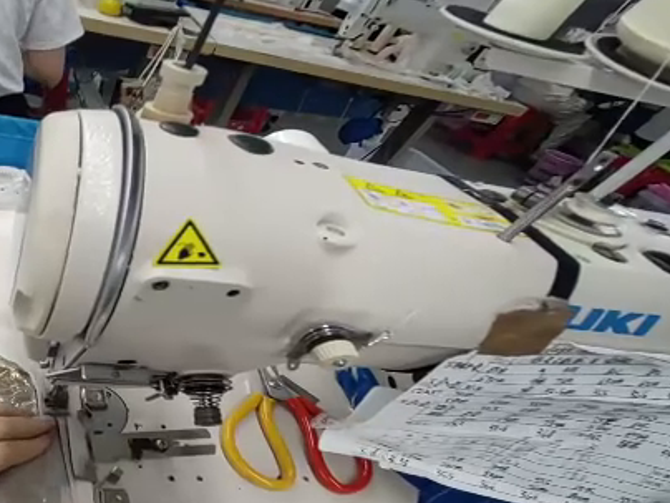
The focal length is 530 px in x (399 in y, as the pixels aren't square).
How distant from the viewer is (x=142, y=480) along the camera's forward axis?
0.928 ft

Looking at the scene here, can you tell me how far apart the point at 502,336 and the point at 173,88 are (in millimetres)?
177

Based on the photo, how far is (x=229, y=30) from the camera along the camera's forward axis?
5.060 feet

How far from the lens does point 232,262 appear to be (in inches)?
6.81

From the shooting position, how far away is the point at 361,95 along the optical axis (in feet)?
6.864

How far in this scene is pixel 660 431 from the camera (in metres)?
0.336

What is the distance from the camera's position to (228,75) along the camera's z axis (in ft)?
5.771

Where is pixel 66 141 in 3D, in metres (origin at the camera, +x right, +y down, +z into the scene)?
(-0.079, -0.047, 0.154)

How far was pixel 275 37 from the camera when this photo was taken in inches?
67.67

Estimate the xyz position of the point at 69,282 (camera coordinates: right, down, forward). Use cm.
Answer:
(-7.7, 1.0, 14.8)

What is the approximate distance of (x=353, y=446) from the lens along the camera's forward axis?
324 millimetres

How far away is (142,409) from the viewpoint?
0.334 metres

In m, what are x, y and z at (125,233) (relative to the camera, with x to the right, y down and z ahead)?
(-0.060, -0.009, 0.152)
